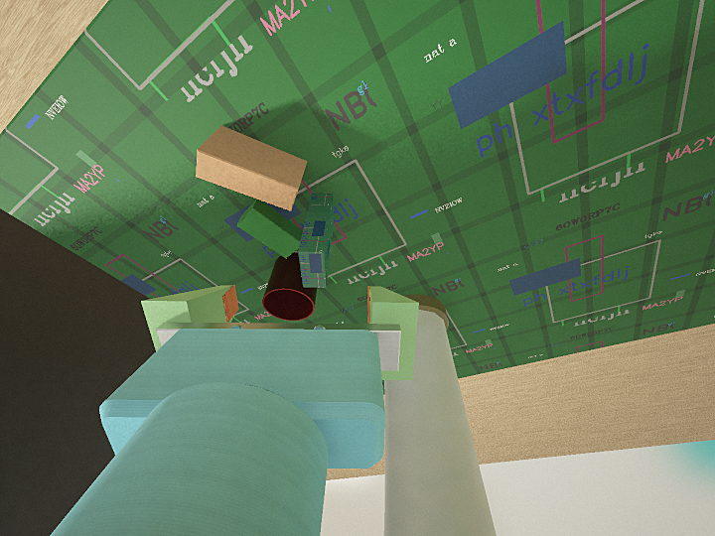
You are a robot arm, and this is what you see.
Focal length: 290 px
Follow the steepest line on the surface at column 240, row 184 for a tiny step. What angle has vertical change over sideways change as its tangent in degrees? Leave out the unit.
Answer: 0
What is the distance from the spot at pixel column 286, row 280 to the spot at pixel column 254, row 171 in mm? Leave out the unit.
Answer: 113
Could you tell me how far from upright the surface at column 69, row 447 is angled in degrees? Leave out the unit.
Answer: 0
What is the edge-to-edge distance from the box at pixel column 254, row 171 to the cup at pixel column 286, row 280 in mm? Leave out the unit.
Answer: 83
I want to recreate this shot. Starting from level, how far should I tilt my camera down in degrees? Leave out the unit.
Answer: 46
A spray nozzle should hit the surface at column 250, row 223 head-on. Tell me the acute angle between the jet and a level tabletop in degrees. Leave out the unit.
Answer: 90
